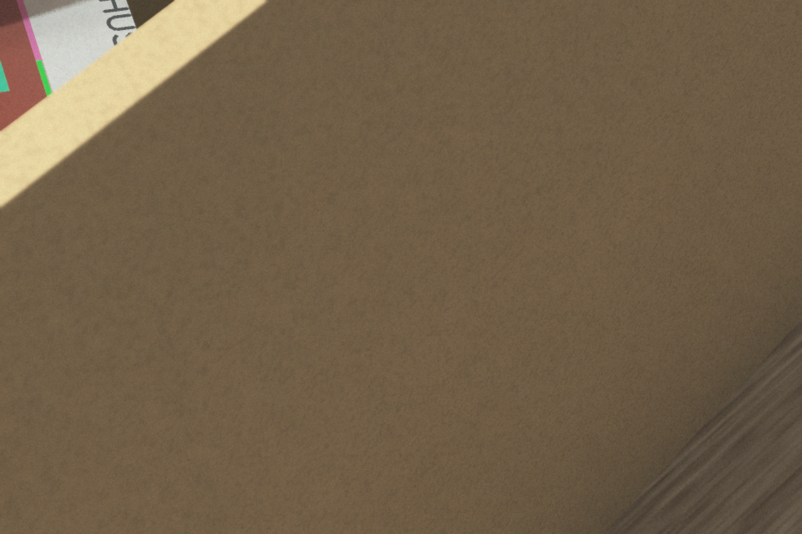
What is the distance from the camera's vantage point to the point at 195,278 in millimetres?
273

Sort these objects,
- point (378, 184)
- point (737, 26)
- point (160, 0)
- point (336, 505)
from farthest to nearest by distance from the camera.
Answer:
point (160, 0), point (737, 26), point (336, 505), point (378, 184)

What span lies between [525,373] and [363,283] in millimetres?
76

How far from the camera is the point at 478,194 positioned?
32.8 cm

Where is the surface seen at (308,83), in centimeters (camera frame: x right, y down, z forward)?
(-1.2, -2.4, 27.1)

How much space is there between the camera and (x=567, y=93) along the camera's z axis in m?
0.335

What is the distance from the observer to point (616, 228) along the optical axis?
38.0 centimetres

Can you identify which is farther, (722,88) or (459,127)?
(722,88)

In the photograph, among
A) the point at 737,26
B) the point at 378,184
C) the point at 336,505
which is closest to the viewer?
the point at 378,184

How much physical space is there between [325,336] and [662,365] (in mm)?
145

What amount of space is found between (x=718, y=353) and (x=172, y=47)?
24.1 cm

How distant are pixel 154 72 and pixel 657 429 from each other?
23.5 cm

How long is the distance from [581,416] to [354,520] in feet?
0.255

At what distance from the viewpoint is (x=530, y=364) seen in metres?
0.380

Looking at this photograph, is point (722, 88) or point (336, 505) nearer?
point (336, 505)

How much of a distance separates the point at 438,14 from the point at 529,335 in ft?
0.320

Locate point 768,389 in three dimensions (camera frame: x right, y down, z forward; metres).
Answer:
(0.085, 0.028, 0.490)

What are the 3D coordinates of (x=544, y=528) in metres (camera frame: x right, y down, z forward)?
(0.029, 0.054, 0.431)

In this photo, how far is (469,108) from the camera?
1.019 ft

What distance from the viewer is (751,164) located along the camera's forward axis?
42.1cm

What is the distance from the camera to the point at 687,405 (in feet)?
1.529

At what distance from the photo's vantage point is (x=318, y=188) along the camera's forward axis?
28.7 cm

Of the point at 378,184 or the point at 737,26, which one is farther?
the point at 737,26
